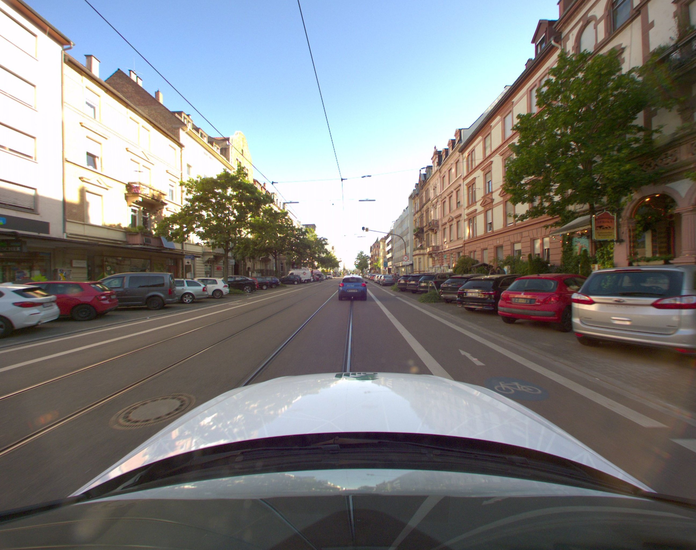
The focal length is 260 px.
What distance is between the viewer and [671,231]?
10143mm

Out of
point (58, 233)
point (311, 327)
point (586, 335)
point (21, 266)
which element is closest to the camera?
point (586, 335)

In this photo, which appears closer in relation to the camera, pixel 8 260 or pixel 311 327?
pixel 311 327

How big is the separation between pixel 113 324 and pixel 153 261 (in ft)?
53.5

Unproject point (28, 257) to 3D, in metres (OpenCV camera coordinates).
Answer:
(-18.72, -0.92, 15.01)

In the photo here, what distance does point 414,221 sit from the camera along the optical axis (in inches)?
2097

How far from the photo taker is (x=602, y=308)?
4.58m

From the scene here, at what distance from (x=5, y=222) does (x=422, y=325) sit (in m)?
18.2

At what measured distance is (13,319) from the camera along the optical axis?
702 centimetres

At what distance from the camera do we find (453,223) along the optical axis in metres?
32.9

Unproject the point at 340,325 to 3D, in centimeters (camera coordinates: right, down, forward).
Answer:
(-37, 154, 779)

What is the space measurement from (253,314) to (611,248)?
14898 millimetres

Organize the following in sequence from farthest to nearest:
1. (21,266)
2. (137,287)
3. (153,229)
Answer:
1. (153,229)
2. (21,266)
3. (137,287)

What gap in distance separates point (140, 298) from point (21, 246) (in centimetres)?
629

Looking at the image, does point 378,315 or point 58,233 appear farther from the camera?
point 58,233

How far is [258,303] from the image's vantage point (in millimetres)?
15126

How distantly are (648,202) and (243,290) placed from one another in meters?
25.6

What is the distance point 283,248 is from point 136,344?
28901 mm

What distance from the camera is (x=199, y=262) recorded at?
29.2m

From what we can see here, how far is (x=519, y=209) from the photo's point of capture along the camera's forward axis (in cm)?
1980

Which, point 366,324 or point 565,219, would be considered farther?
point 565,219

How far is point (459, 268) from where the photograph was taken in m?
26.3

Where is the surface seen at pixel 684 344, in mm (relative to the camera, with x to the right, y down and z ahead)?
(5086, 1069, 3995)
